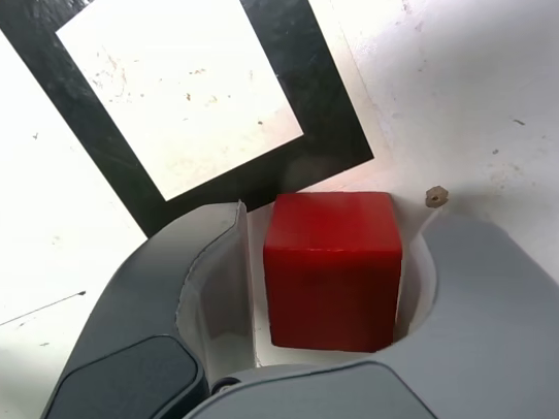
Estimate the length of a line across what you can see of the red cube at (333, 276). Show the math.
True size ≈ 5.5 cm
Edge pixels: (333, 192), (333, 350)
Apparent size = 350 - 192 = 158 px
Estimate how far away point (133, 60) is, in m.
0.138
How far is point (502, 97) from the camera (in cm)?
12.2
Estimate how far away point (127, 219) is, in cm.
17.2
